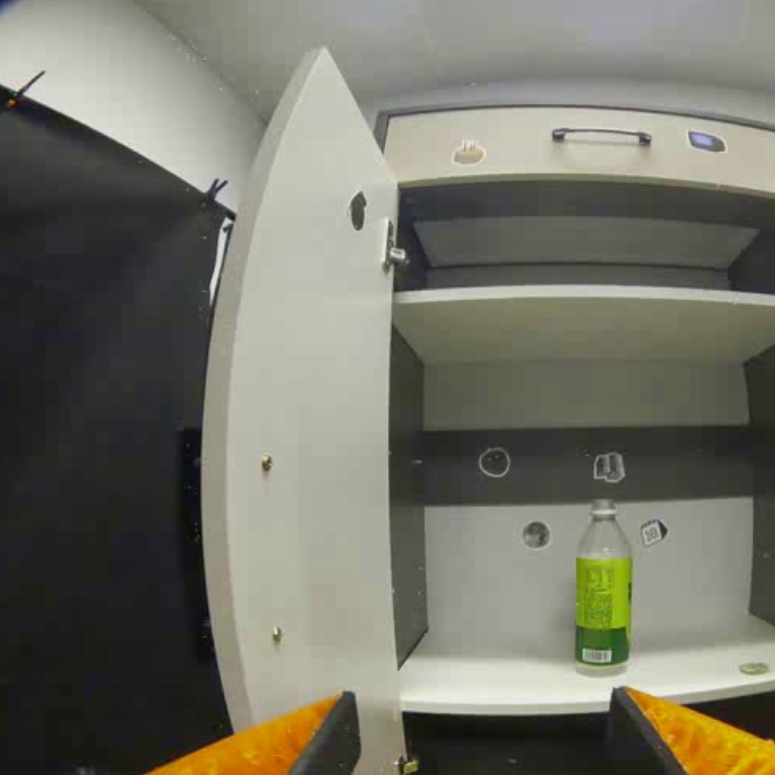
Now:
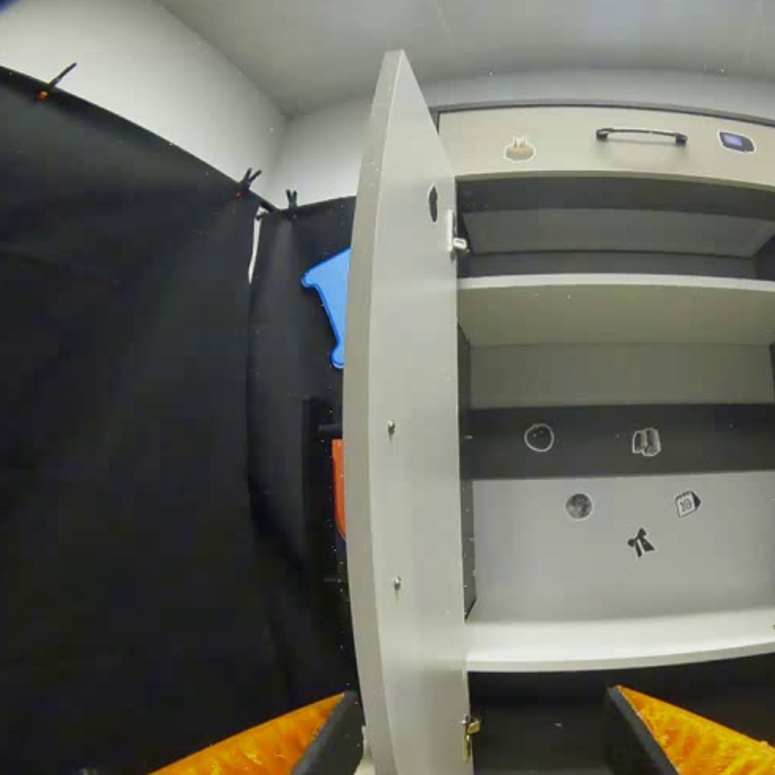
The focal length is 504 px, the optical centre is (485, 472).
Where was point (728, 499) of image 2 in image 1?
[697, 528]
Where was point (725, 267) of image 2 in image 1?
[695, 279]
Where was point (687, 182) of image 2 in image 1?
[650, 185]
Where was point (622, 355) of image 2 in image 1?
[584, 374]
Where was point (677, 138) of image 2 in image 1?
[641, 137]
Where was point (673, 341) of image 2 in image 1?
[638, 359]
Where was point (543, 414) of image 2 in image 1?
[500, 437]
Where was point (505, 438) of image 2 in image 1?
[459, 462]
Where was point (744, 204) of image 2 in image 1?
[714, 209]
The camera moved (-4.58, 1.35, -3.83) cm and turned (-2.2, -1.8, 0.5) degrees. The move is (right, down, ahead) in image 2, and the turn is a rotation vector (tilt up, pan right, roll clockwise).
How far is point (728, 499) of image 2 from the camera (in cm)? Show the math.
Match in image 1: (697, 528)
Lens distortion: too large to triangulate
Depth by eye ~ 70.5 cm
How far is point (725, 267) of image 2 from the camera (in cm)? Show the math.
Match in image 1: (695, 279)
Lens distortion: too large to triangulate
Depth by eye ~ 67.2 cm
